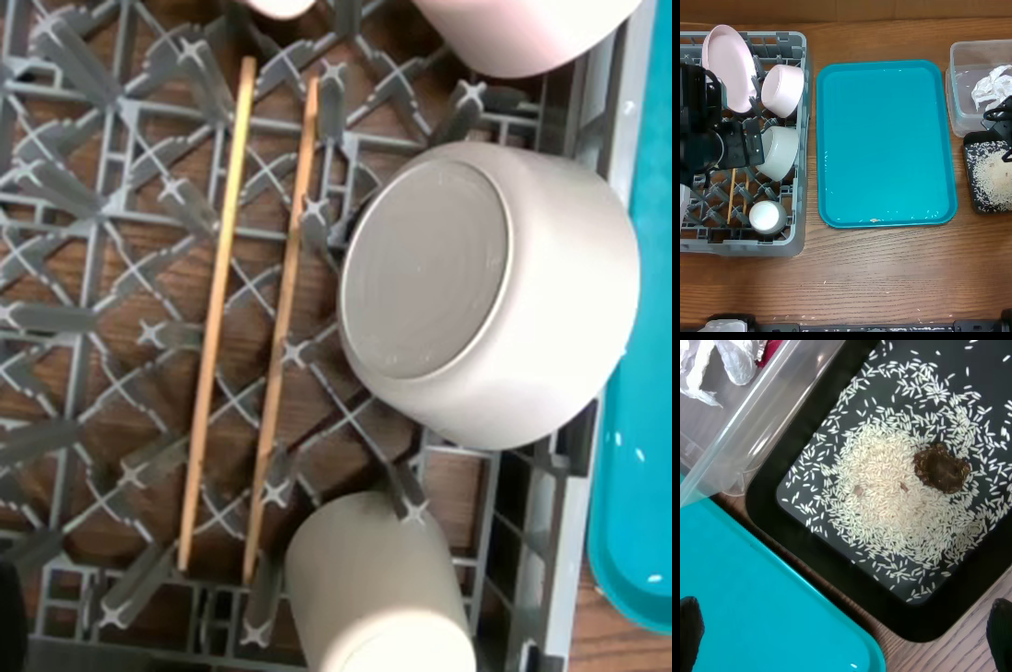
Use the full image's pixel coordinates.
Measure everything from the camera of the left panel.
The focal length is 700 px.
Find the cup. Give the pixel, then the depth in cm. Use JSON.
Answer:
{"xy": [384, 608], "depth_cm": 23.7}

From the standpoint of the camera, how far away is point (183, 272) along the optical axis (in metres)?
0.350

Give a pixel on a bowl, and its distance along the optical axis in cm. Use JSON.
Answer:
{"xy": [481, 287], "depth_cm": 22.3}

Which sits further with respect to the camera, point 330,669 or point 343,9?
point 343,9

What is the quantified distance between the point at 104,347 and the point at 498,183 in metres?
0.202

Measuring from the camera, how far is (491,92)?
12.98 inches

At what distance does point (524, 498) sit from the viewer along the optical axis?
31.0 cm

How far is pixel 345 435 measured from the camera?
34.6 cm

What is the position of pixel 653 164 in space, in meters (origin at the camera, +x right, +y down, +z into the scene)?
(0.161, -0.086, 0.348)

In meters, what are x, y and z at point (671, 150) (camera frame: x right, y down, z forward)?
(0.170, -0.094, 0.348)

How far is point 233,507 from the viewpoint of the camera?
1.098 ft

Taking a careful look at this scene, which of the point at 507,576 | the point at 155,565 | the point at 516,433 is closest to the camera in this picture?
the point at 516,433

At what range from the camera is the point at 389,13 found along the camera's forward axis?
33.9 cm

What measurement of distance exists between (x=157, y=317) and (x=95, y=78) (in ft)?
0.364

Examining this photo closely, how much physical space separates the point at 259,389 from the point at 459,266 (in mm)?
134

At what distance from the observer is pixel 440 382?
0.757 feet

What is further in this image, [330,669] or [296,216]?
[296,216]

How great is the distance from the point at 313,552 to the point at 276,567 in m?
0.039

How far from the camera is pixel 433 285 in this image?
24.0 cm
